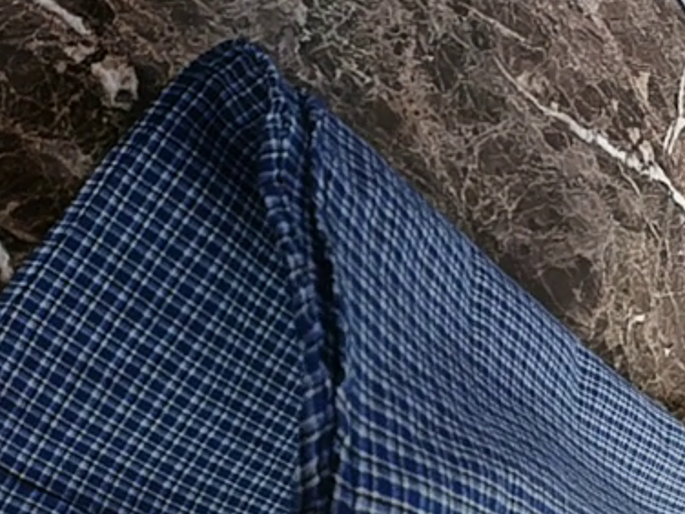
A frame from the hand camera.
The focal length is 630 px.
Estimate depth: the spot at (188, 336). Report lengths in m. About 0.178 m.
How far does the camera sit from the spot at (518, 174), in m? About 0.245 m.
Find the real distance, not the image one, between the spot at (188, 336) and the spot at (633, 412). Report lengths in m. About 0.186 m.
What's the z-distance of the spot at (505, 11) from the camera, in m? About 0.238 m.
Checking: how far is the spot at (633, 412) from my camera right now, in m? About 0.243 m.
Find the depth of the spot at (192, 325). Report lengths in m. About 0.179 m.
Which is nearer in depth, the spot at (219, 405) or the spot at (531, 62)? The spot at (219, 405).
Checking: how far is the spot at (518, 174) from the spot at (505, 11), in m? About 0.067 m.
